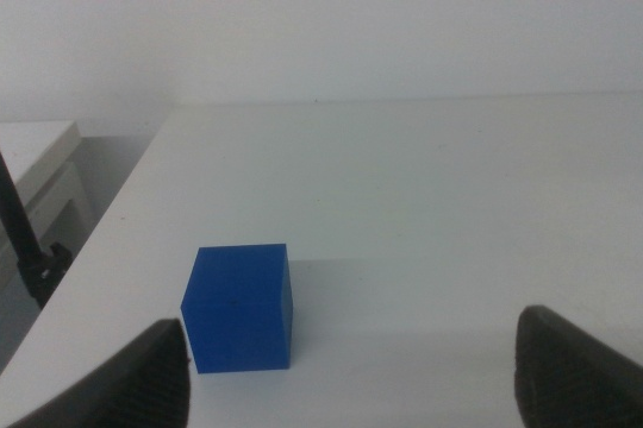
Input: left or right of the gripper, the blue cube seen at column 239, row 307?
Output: Left.
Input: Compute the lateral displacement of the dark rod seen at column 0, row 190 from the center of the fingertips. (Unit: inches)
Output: Left 10.1in.
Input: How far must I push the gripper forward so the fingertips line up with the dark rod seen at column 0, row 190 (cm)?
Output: 28.6cm.
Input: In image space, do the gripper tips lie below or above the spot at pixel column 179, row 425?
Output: Above.
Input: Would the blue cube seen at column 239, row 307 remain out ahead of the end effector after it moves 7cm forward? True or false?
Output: True.
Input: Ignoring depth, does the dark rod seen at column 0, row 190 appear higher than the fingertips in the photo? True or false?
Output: True.
